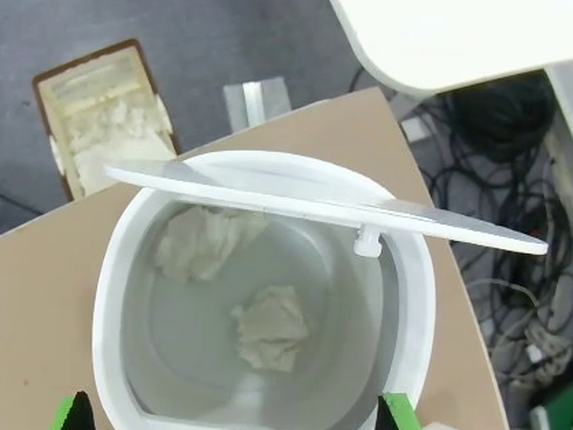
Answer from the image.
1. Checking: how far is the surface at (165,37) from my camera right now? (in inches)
48.1 inches
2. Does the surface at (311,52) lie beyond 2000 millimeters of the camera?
nope
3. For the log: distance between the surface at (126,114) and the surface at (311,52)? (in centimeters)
51.2 centimeters
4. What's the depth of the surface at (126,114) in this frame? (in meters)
1.111 meters
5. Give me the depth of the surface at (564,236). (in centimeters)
134.7 centimeters
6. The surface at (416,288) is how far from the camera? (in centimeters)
19.7 centimeters
